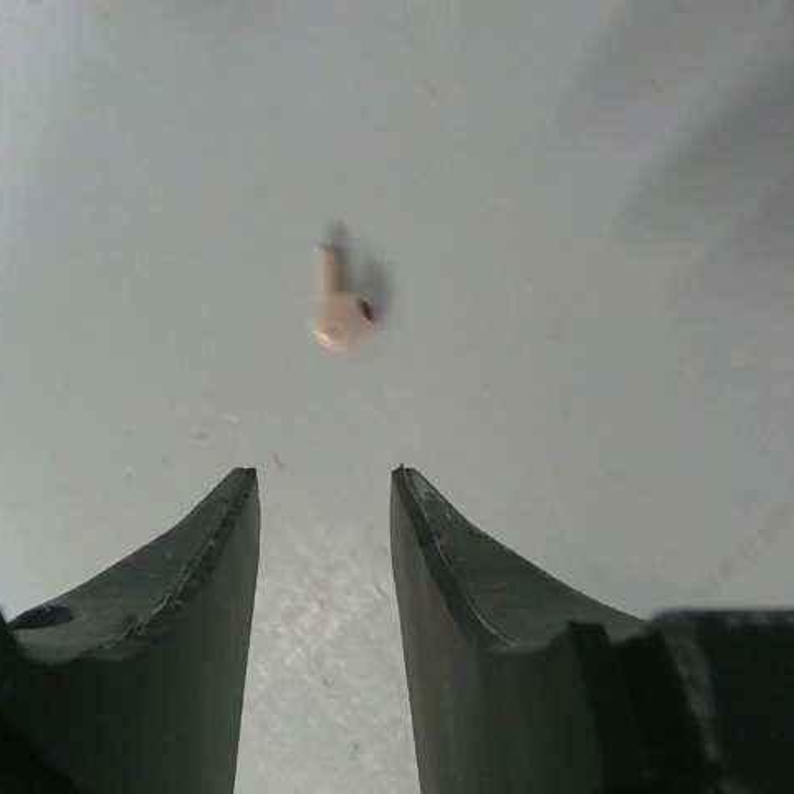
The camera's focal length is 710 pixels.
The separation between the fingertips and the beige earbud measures 7.7 cm.
